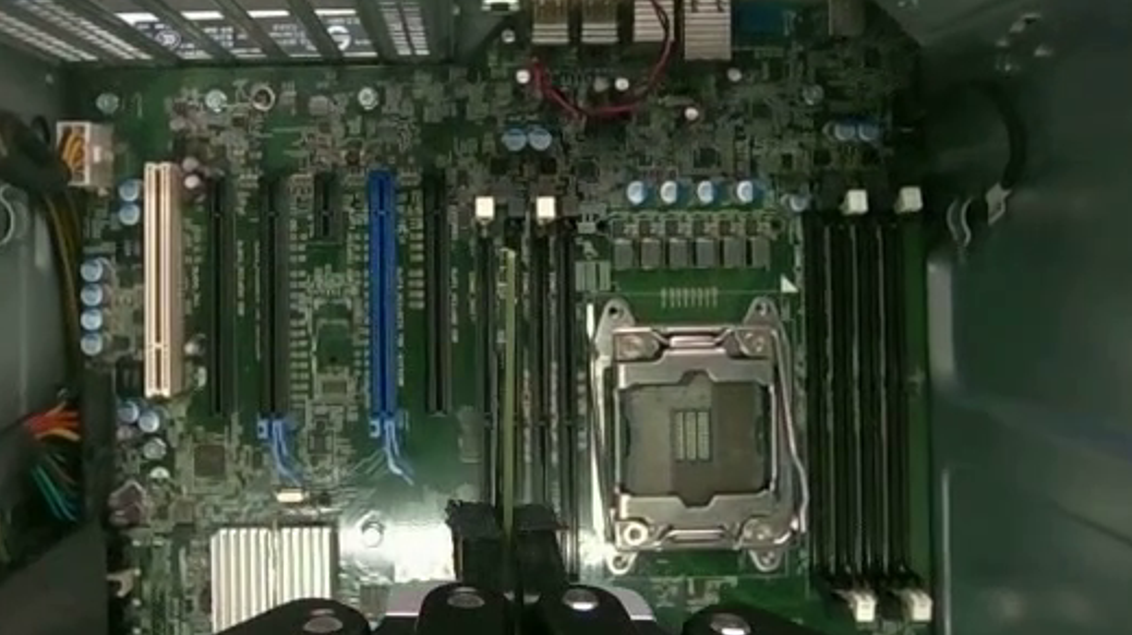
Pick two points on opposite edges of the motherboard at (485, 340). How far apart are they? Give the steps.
Real size ≈ 31.7 cm
Endpoints: (87, 353), (924, 327)
Size in the image = √((924 − 87)² + (353 − 327)²) = 837 px
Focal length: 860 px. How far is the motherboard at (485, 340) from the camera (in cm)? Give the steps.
Depth = focal length × real size / size in the image = 860 × 31.7 / 837 = 32.6 cm
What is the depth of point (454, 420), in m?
0.33
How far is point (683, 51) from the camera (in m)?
0.30
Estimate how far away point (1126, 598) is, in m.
0.23
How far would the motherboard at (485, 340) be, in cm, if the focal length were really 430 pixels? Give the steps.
Depth = focal length × real size / size in the image = 430 × 31.7 / 837 = 16.3 cm
